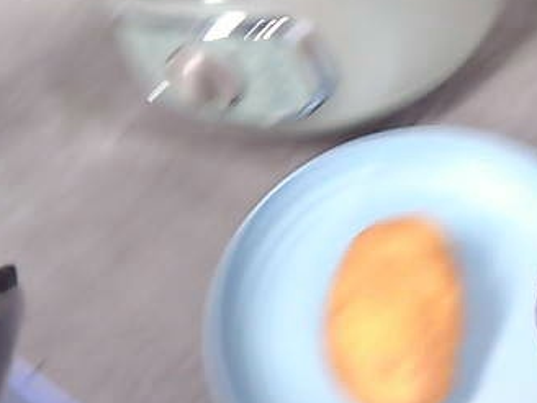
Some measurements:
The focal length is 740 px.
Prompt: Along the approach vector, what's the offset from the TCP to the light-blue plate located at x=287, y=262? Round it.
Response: Close to 23 centimetres.

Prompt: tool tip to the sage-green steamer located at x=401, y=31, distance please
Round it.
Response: 26 centimetres in a straight line.

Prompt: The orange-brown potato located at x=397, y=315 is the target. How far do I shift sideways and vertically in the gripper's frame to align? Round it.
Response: It's 5 centimetres right and 11 centimetres down.

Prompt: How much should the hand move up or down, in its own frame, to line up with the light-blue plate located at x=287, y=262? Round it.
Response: Go 13 centimetres down.

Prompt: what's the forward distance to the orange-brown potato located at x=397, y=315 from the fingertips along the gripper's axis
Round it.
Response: Something like 15 centimetres.

